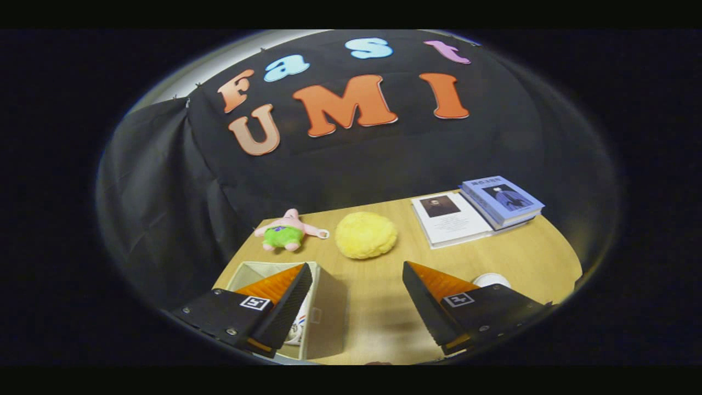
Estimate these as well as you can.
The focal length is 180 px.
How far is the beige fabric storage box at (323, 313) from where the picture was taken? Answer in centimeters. 23.1 cm
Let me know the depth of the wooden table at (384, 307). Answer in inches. 12.2 in
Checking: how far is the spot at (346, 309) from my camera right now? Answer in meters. 0.321 m
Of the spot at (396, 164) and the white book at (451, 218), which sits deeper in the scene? The spot at (396, 164)
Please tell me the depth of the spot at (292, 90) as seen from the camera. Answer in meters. 0.565 m
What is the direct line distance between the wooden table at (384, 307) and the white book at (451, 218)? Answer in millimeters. 346 mm
